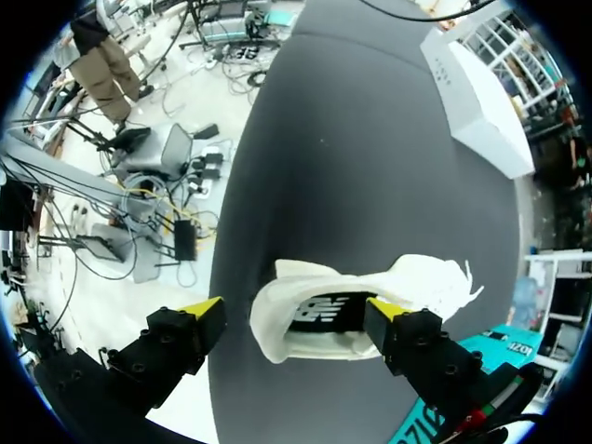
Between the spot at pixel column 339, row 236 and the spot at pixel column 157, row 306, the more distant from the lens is the spot at pixel column 157, row 306.
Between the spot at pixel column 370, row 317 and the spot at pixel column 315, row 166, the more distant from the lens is the spot at pixel column 315, row 166.
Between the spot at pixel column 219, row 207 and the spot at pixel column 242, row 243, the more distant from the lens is the spot at pixel column 219, row 207.
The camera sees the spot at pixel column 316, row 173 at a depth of 251 millimeters.
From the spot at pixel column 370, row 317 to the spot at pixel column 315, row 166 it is 203 millimeters.
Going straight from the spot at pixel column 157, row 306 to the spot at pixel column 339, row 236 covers 1192 millimeters.
